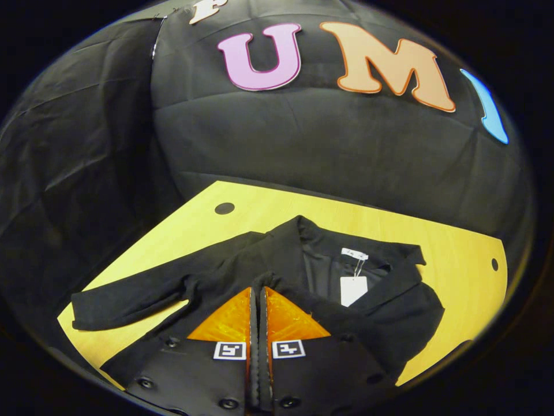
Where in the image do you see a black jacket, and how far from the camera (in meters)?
(234,271), 0.276 meters

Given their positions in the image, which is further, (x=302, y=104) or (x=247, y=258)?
(x=302, y=104)

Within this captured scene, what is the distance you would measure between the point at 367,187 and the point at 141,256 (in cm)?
66.1

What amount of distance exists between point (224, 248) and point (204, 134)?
18.18 inches

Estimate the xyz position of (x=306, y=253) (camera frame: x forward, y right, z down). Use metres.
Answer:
(0.322, 0.054, 0.089)

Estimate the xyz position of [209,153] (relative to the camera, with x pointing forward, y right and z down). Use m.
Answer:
(0.613, -0.229, -0.222)

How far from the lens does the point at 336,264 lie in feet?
0.984

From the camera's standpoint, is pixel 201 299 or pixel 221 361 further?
pixel 201 299

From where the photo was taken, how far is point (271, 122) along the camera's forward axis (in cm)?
51.1

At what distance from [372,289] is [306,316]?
207 millimetres

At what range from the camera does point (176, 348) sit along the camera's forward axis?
0.049 metres

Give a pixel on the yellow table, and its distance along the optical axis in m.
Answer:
(349,222), 0.419 m

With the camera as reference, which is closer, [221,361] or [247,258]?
[221,361]

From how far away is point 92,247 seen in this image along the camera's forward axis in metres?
0.526

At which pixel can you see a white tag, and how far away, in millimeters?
(352, 289), 254 millimeters

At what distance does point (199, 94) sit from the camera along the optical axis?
0.482 m

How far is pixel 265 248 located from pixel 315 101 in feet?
1.492

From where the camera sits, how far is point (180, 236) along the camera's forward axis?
1.303 ft

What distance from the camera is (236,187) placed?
592 mm

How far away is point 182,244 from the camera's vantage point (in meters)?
0.375
